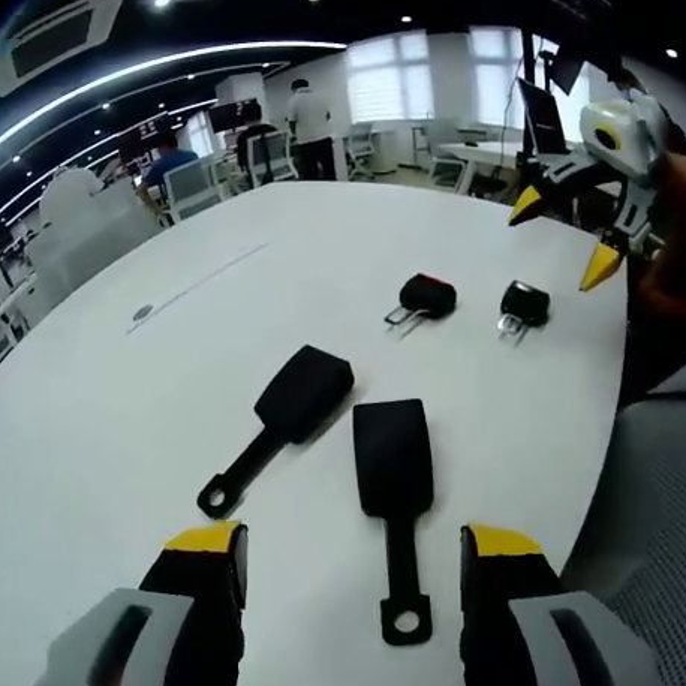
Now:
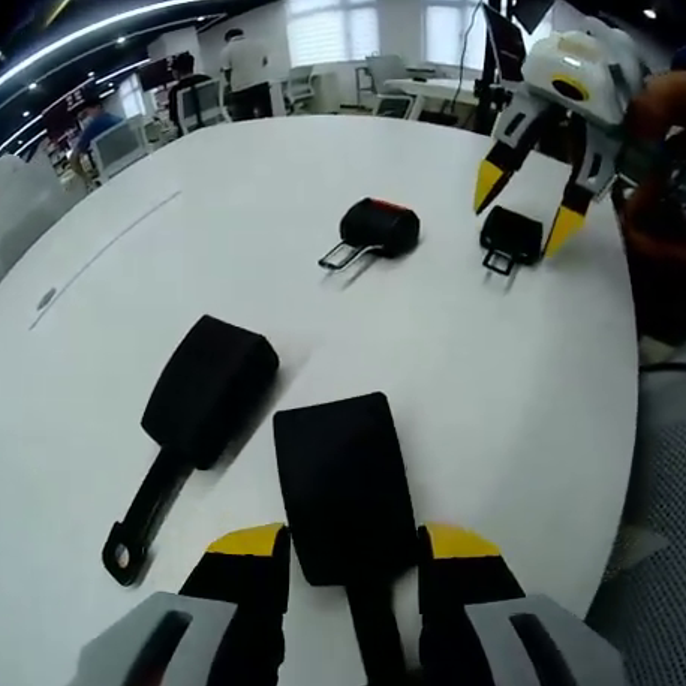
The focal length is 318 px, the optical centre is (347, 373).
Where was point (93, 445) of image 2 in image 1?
[200, 424]
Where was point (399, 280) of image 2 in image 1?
[440, 335]
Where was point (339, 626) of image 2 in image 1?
[377, 548]
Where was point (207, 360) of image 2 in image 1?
[309, 371]
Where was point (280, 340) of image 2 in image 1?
[355, 368]
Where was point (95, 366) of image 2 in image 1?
[203, 369]
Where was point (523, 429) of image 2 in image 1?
[515, 437]
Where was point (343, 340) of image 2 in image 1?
[398, 372]
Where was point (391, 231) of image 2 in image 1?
[436, 299]
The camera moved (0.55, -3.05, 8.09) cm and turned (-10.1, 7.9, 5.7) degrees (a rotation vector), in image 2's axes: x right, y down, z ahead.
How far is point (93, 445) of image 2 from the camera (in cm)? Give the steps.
Same point in image 1: (200, 424)
Lens distortion: too large to triangulate
Depth by eye ≈ 14.6 cm
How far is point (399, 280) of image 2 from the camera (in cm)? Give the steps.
Same point in image 1: (440, 335)
Lens distortion: small
Without the rotation = (440, 335) rotated by (10.1, -7.9, -5.7) degrees = (390, 271)
Parallax in x = 390 - 399 = -9 px, too small to triangulate
Depth by eye ≈ 19.9 cm
